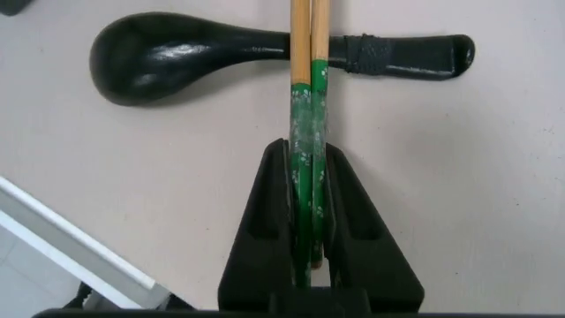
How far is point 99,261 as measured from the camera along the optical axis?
16.15 inches

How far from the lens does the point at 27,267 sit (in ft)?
3.161

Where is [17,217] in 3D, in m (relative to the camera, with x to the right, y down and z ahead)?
(-0.374, 0.084, 0.401)

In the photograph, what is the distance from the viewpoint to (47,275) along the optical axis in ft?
3.149

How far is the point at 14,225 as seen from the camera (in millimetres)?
386

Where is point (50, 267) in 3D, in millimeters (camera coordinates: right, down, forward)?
(-781, 369, 958)

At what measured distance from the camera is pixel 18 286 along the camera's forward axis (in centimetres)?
96.8

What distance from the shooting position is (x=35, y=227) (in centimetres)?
40.3

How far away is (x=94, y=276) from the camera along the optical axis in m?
0.383

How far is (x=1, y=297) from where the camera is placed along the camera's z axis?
3.194ft

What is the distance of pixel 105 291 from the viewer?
14.85 inches
